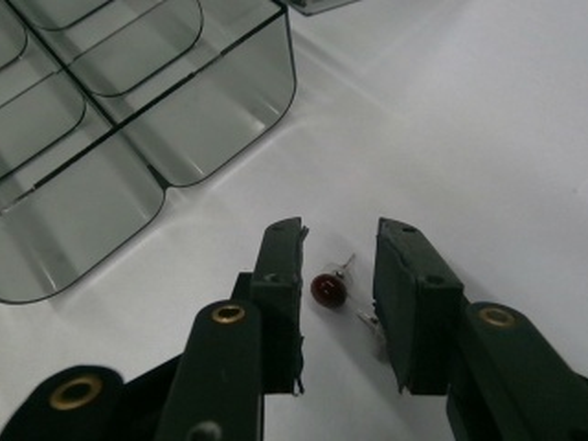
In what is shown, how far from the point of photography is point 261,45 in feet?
0.395

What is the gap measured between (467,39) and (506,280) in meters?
0.104

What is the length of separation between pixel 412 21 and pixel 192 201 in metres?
0.122

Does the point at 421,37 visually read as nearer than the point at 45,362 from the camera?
No

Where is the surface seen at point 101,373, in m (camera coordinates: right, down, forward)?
(-0.027, 0.022, 0.056)

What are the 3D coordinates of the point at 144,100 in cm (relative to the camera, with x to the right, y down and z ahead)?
(-6.3, -5.1, 17.0)

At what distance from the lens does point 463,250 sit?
127 millimetres

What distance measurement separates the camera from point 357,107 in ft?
0.513

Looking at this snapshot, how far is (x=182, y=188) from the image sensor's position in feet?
0.492

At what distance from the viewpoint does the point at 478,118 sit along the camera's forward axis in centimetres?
14.8

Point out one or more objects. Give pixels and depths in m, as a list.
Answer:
- white table (552, 138): 0.141 m

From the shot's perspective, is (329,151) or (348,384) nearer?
(348,384)

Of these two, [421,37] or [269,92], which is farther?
[421,37]

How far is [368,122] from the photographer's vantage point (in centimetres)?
15.3

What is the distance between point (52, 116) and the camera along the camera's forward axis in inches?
6.70

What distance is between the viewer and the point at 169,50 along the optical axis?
0.177 metres

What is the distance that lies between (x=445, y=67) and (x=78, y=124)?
0.153 m

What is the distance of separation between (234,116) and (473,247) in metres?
0.089
